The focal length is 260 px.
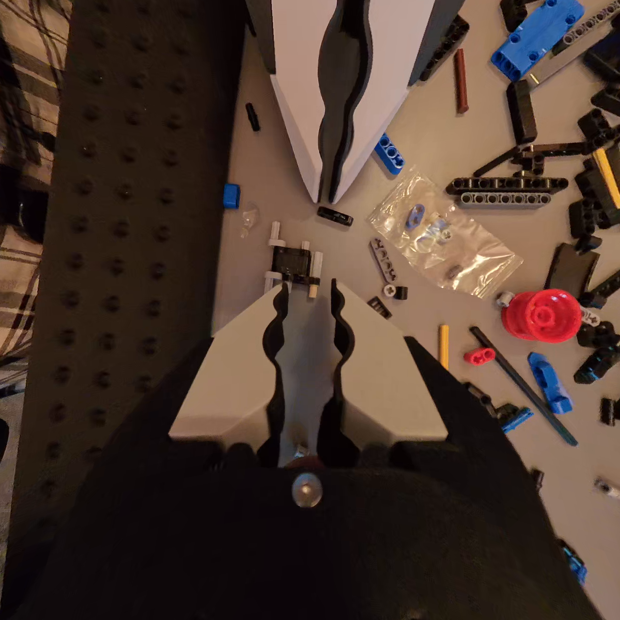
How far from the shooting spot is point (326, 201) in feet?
0.556

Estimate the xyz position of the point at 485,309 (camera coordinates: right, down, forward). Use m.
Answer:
(0.113, 0.000, 0.168)

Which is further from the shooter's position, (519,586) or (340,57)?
(340,57)

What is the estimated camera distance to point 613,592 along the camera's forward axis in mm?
163

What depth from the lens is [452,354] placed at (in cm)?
16.8

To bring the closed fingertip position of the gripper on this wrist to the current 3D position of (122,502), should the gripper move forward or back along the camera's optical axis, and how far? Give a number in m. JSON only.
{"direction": "back", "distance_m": 0.102}

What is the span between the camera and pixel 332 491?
0.049 meters

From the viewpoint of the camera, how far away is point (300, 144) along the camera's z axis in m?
0.133

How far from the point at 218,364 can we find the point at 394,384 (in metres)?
0.054

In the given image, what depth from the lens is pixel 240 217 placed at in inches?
6.69

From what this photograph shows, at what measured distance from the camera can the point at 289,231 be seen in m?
0.170

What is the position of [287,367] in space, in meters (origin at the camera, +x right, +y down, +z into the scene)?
(-0.015, 0.037, 0.168)

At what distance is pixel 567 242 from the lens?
0.168 meters

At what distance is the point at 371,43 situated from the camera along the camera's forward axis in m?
0.106

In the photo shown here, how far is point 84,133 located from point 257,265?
0.399ft

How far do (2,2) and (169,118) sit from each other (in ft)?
0.345

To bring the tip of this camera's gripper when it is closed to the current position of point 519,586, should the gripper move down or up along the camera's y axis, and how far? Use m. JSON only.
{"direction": "down", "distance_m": 0.056}

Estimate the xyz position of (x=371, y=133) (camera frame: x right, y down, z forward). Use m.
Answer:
(0.031, -0.088, 0.129)

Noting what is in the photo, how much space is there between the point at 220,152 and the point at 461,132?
15.6cm

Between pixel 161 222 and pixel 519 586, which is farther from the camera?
pixel 161 222

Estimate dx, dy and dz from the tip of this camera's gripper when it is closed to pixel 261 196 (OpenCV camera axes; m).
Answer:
(-0.032, -0.059, 0.018)

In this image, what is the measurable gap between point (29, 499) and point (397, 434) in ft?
0.692

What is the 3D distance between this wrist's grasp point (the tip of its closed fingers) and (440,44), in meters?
0.173

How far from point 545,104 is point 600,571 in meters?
0.299
